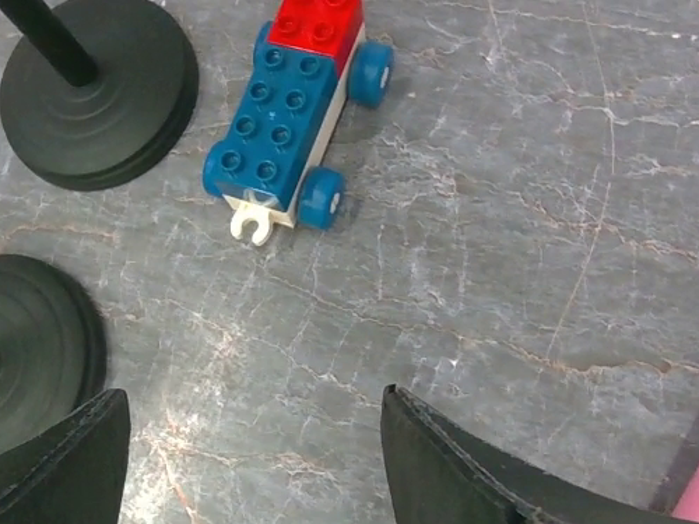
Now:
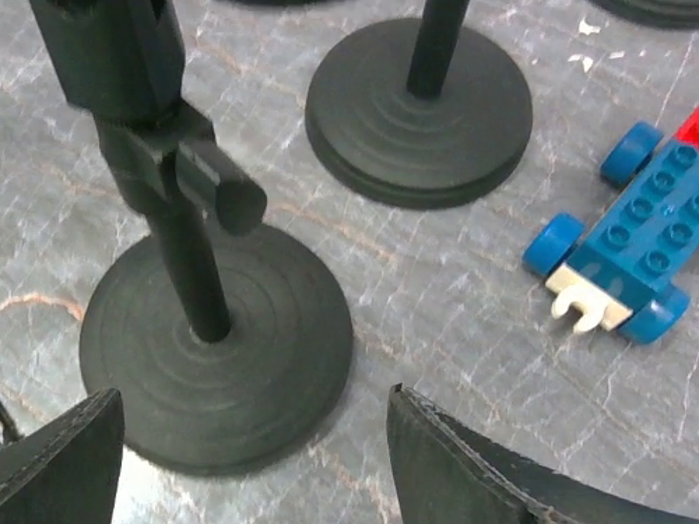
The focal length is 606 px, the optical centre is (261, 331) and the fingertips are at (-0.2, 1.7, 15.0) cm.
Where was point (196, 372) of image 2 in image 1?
out of view
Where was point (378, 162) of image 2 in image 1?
[69, 160]
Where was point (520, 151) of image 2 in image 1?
[192, 89]
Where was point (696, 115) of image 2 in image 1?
[278, 12]
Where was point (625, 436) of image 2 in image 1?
[336, 312]
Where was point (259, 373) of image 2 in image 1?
[21, 384]
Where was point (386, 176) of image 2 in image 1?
[79, 169]
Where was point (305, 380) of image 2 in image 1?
[57, 374]
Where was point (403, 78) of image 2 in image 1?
[60, 76]
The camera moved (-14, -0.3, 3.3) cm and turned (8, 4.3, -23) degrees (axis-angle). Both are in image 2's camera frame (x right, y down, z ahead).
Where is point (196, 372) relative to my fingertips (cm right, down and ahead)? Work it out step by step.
Same point in image 1: out of view, so can't triangulate
Depth by eye ≈ 23.9 cm
Right of the camera = (x - centre x) * depth / focal length = (196 - 261) * 23.9 / 606 = -2.6 cm
Down from the camera = (y - centre y) * depth / focal length = (372 - 331) * 23.9 / 606 = 1.6 cm
Offset = (right, down, depth) - fingertips = (-2.6, 1.6, 23.9) - (-0.2, 1.7, 15.0) = (-2.4, -0.1, 8.9) cm
Between the fingers? no
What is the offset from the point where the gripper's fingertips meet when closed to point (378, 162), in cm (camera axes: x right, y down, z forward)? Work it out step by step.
Same point in image 1: (69, 160)
Lens distortion: small
Without the rotation = (69, 160) rotated by (-8, -4.3, 23) degrees = (92, 175)
Shift in x = 92 - 378 = -286 px
Pixels from centre = 92 - 261 = -169 px
Depth = (focal length * move right - pixels from centre * move ahead) / shift = (606 * (-14) - (-169) * 3.3) / (-286) = (-8484 - (-557.7)) / (-286) = -7926.3 / (-286) = 27.7 cm
Right of the camera = (x - centre x) * depth / focal length = (378 - 261) * 27.7 / 606 = 5.3 cm
Down from the camera = (y - centre y) * depth / focal length = (162 - 331) * 27.7 / 606 = -7.7 cm
Offset = (right, down, depth) - fingertips = (5.3, -7.7, 27.7) - (-0.2, 1.7, 15.0) = (5.5, -9.4, 12.7) cm
Between the fingers? no
